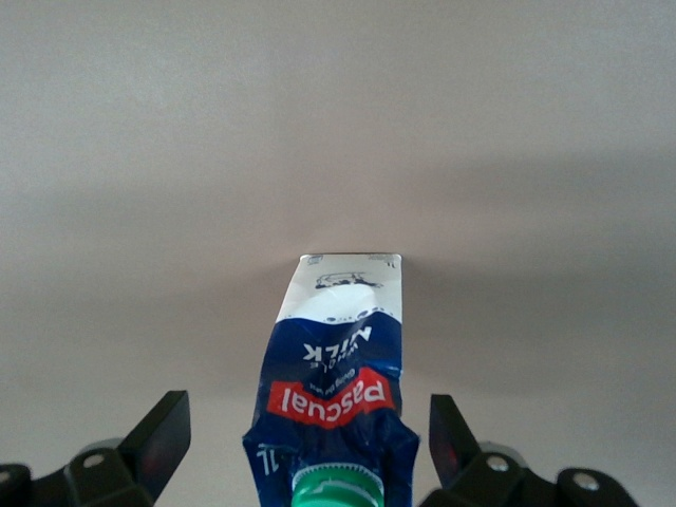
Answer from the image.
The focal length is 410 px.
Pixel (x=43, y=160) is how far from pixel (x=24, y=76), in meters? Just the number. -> 0.057
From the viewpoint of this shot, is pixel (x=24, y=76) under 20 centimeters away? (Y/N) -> N
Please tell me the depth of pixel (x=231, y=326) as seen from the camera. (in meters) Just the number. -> 0.335
